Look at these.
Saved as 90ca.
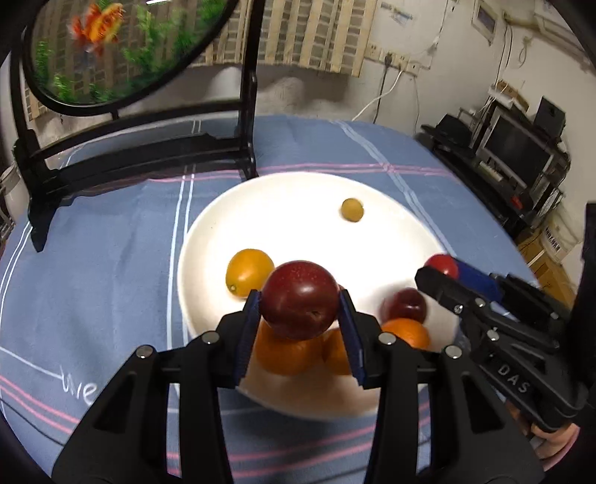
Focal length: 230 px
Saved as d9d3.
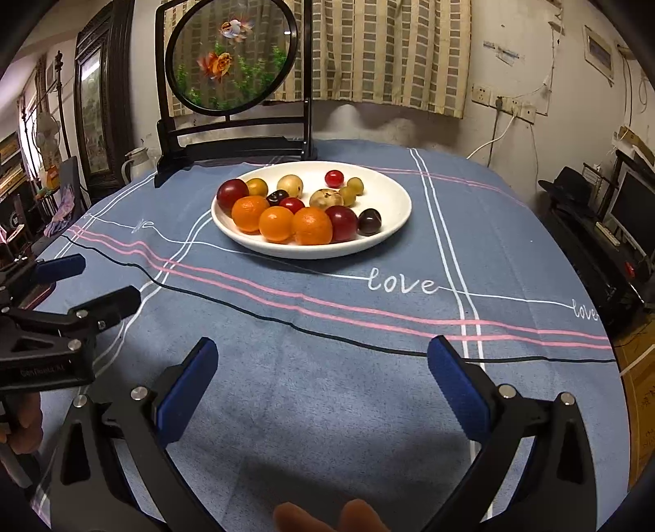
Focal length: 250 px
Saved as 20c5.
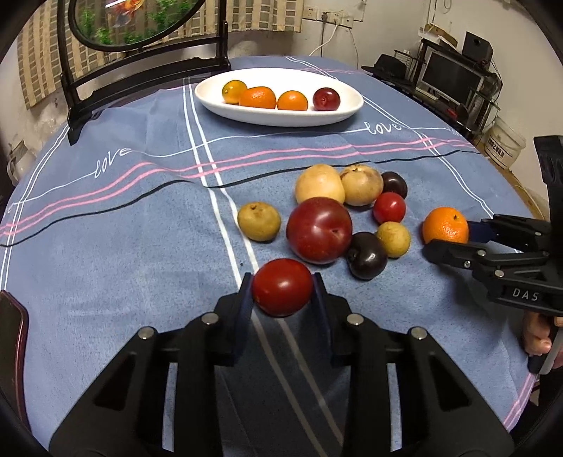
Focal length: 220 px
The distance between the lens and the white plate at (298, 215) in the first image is 24.8 cm.
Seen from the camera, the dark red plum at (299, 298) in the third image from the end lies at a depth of 9.8 cm.
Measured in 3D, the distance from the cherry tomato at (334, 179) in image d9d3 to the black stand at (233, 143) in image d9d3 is 25.7 cm.
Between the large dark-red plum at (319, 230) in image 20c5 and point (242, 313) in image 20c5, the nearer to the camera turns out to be point (242, 313) in image 20c5.
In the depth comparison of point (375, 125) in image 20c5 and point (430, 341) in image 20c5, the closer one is point (430, 341) in image 20c5.
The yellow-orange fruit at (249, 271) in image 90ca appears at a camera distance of 15.8 cm.
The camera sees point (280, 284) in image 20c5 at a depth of 9.9 cm.
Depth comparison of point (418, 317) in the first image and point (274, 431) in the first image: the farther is point (418, 317) in the first image.
